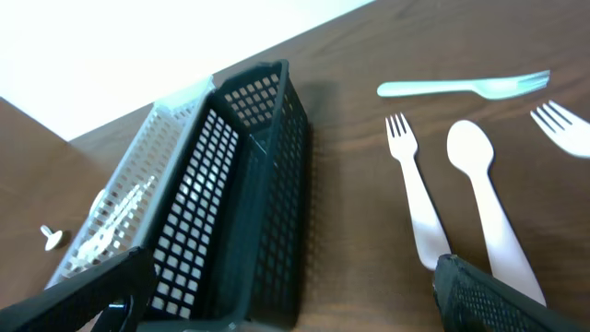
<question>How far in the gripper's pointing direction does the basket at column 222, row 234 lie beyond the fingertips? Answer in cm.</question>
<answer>About 20.5 centimetres along the axis.</answer>
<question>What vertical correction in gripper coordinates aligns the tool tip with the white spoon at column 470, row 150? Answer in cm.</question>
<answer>Go 2.6 centimetres down.</answer>
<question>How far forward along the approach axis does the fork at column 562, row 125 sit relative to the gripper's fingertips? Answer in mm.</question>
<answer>About 157 millimetres.</answer>
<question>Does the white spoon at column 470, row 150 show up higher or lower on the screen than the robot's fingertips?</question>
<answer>In the photo, the white spoon at column 470, row 150 appears higher than the robot's fingertips.</answer>
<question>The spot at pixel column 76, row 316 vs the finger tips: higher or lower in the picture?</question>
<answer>In the picture, the spot at pixel column 76, row 316 appears lower than the finger tips.</answer>
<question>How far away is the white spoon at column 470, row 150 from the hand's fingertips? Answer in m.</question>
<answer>Around 0.234 metres to the white spoon at column 470, row 150.</answer>
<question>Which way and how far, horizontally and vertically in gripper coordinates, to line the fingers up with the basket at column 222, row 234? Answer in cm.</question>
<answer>Move 8.1 centimetres left and 14.3 centimetres down.</answer>
